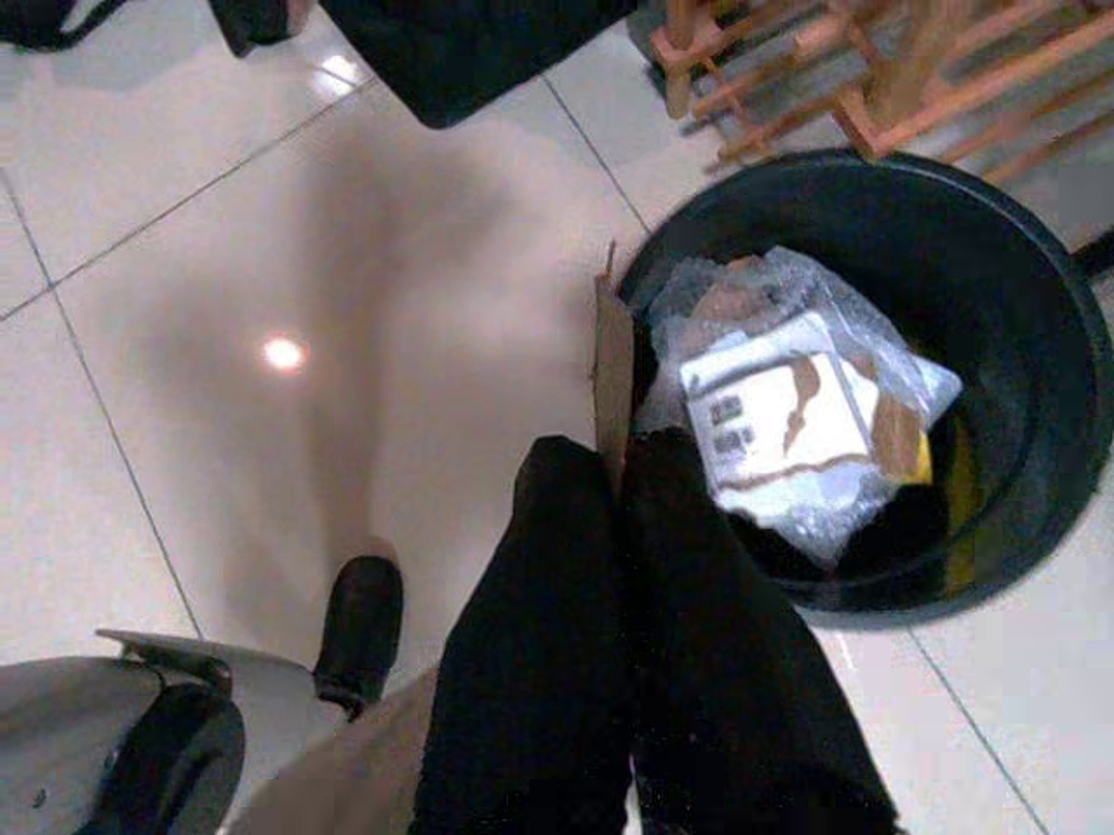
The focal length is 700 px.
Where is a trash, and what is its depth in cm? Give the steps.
Pixel: (810, 407)
Endpoints: (661, 292), (895, 489)
Size in pixels = √((895 − 661)² + (489 − 292)²) = 306 px
Real size ≈ 19.1 cm
Depth = focal length × real size / size in pixels = 700 × 19.1 / 306 = 43.7 cm
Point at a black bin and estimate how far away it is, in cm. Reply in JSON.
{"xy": [972, 279], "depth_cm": 44.7}
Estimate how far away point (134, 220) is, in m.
0.747
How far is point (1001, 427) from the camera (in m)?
0.447
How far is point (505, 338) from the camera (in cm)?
65.9
